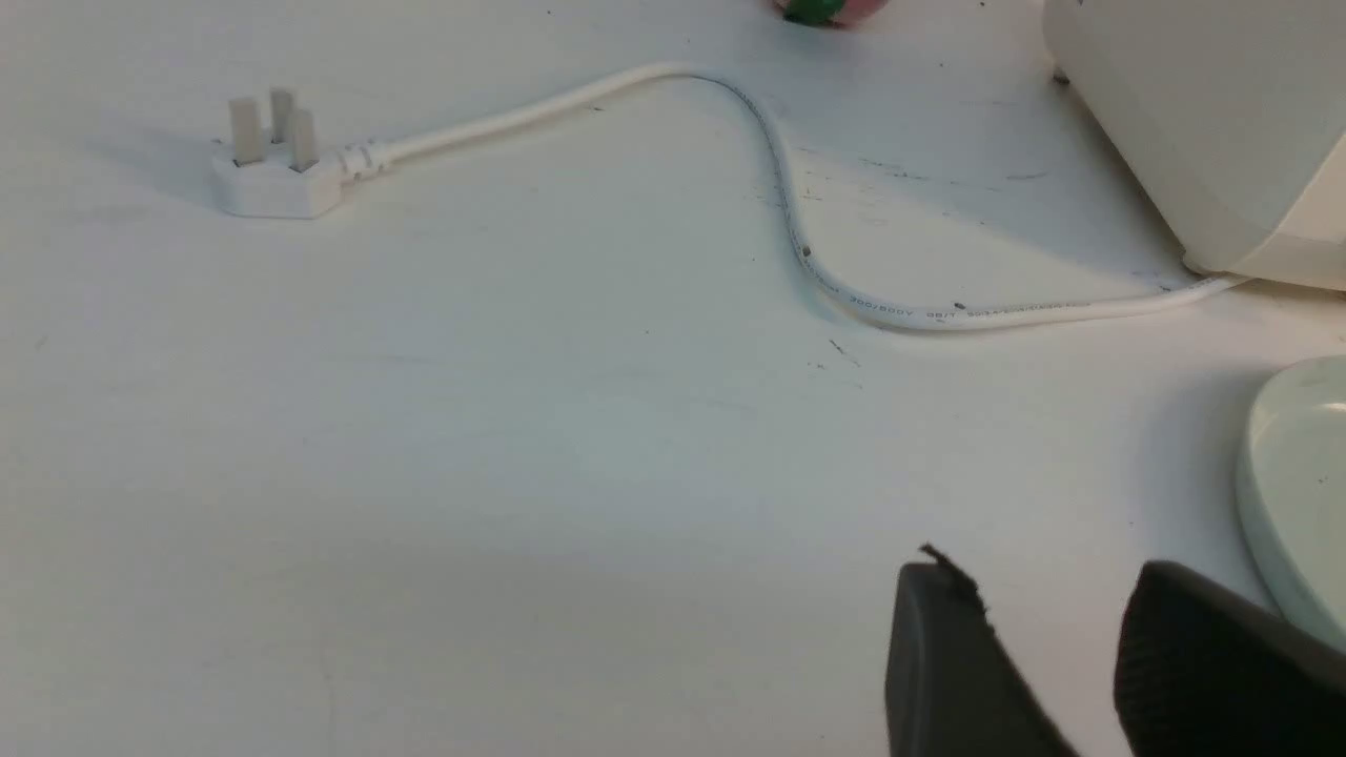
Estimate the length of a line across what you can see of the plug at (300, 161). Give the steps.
Physical size ≈ 3.3 cm
Endpoints: (297, 218), (303, 108)
Apparent size = √((303 − 297)² + (218 − 108)²) = 110 px
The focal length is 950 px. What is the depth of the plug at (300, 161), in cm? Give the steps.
Distance = focal length × physical size / apparent size = 950 × 3.3 / 110 = 28.5 cm
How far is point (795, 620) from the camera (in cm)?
23.8
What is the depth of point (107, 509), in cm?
21.1
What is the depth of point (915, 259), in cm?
36.6
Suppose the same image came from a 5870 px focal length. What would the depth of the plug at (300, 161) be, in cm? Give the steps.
Distance = focal length × physical size / apparent size = 5870 × 3.3 / 110 = 176.1 cm
